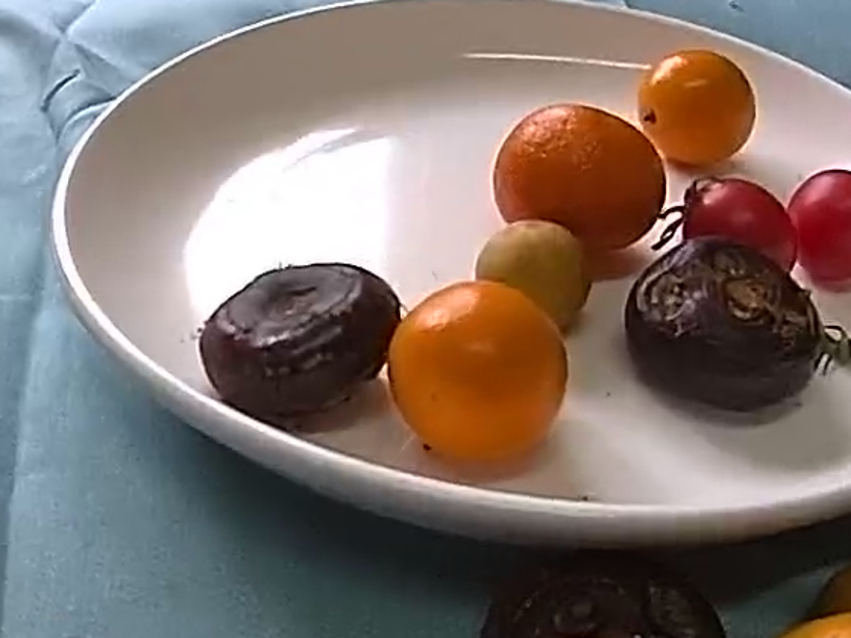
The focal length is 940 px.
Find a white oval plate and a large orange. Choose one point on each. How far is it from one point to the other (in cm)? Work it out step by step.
White oval plate: pixel (346, 131), depth: about 29.4 cm
Large orange: pixel (583, 172), depth: about 21.8 cm
Offset across the image: about 6.7 cm
Depth offset = 29.4 - 21.8 = 7.6 cm
Distance = sqrt(offset across the image^2 + depth offset^2) = sqrt(6.7^2 + 7.6^2) = 10.1 cm
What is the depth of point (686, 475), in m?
0.19
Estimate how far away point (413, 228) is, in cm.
25.7
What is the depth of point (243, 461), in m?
0.20
